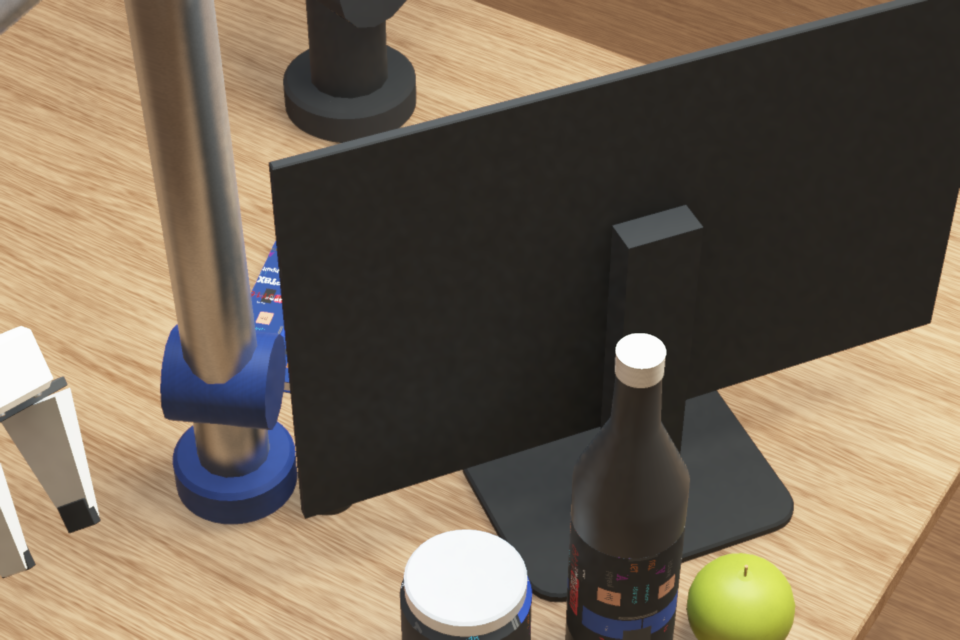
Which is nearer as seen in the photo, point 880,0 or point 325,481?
point 325,481

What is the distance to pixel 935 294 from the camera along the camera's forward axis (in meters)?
1.53

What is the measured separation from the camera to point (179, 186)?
4.241 ft

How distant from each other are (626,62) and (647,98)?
67.4cm

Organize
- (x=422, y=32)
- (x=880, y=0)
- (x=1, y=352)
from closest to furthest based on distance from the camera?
1. (x=1, y=352)
2. (x=422, y=32)
3. (x=880, y=0)

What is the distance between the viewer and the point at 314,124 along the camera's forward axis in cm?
183.6

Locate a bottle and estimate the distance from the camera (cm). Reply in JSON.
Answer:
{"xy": [628, 511], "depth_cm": 126.6}

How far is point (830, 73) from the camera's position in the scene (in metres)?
1.32

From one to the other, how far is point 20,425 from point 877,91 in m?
0.62

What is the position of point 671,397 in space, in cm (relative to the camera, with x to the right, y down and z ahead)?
(13.8, 5.6, 143.7)

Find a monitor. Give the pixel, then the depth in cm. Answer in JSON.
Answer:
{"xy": [603, 238], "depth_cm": 134.0}

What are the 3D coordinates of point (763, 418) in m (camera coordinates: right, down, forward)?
(0.226, 0.078, 1.591)

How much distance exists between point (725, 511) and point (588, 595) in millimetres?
210

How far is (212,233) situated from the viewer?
1.33 m

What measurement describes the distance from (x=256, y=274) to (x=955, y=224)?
61.5 cm

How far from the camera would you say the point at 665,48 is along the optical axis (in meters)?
3.23

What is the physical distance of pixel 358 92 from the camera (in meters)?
1.83

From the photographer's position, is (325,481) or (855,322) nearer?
(325,481)

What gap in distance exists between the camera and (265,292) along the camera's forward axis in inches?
66.12
